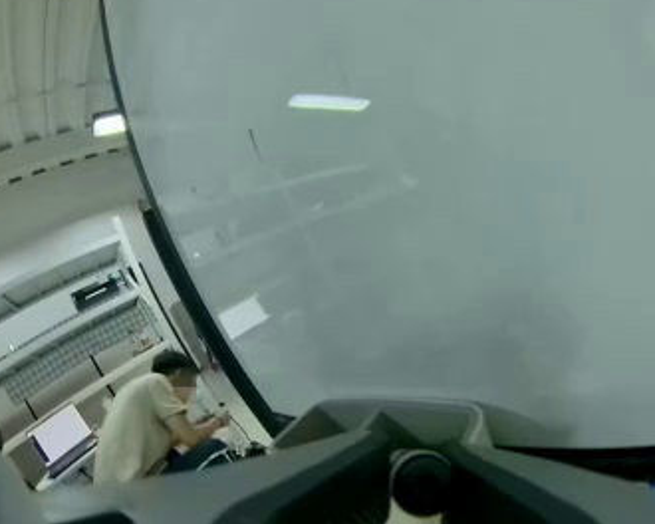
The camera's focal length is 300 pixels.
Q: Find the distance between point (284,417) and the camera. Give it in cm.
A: 37 cm
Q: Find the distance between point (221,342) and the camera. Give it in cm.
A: 40 cm
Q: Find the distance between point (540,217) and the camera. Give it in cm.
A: 8 cm
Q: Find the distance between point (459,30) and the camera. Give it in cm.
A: 8 cm
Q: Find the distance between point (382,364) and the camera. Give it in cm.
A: 18 cm
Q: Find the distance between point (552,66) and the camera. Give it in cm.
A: 7 cm
